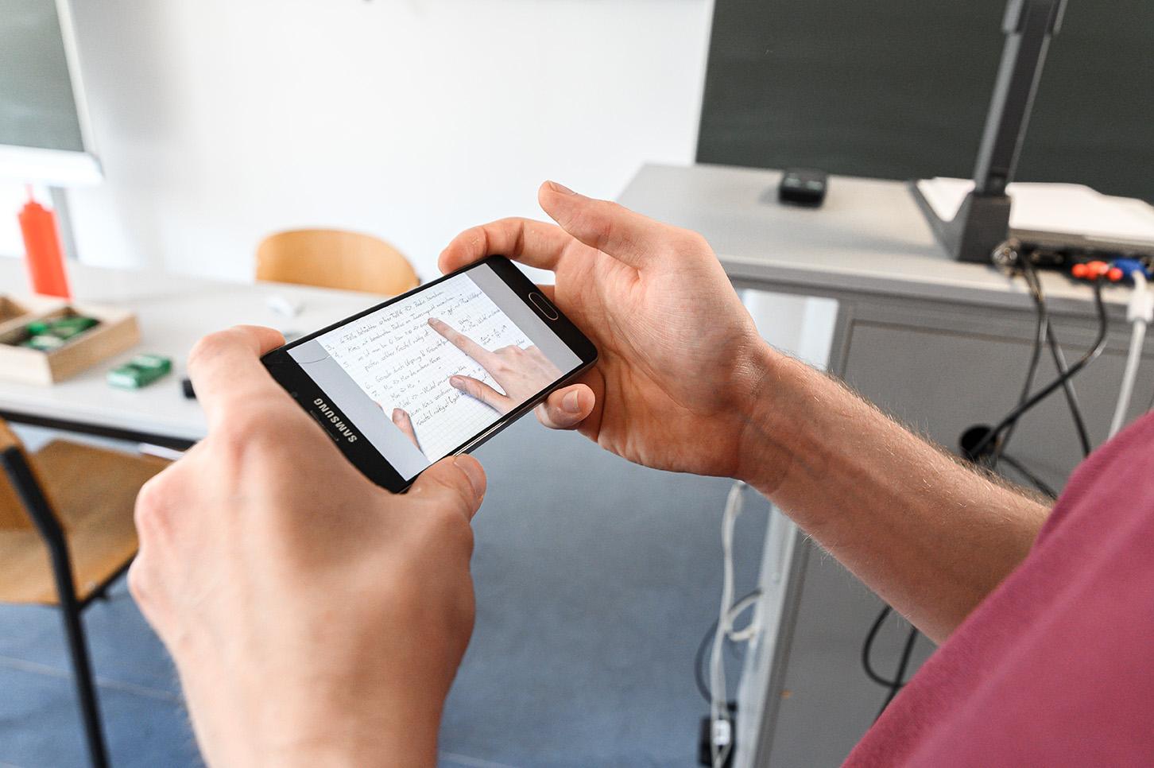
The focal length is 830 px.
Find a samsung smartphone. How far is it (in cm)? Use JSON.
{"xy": [418, 365], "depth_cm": 41.4}
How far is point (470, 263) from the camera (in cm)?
47.9
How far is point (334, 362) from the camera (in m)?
0.385
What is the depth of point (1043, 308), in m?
0.494
